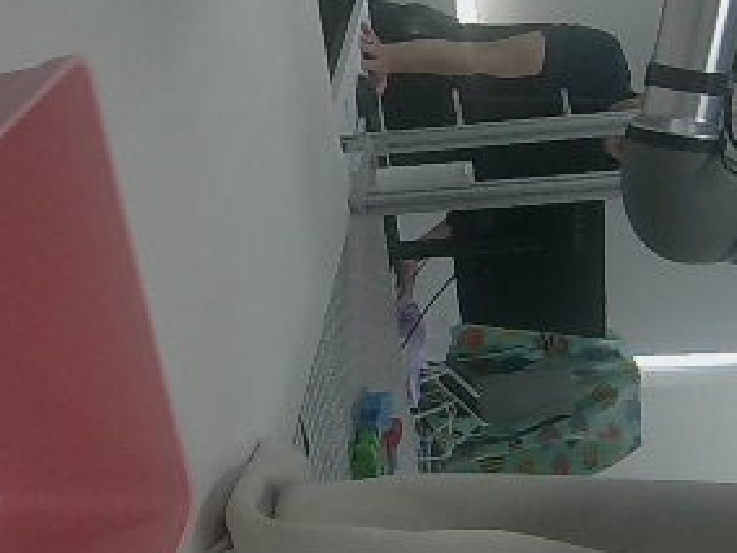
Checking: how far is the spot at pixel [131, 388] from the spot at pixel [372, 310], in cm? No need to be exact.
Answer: 132
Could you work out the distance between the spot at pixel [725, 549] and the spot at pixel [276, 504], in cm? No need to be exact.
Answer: 37
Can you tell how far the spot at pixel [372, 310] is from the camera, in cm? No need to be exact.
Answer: 187
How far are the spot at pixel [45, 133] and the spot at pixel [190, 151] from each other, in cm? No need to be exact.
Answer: 48
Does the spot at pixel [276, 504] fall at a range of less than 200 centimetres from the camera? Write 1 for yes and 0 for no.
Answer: 1
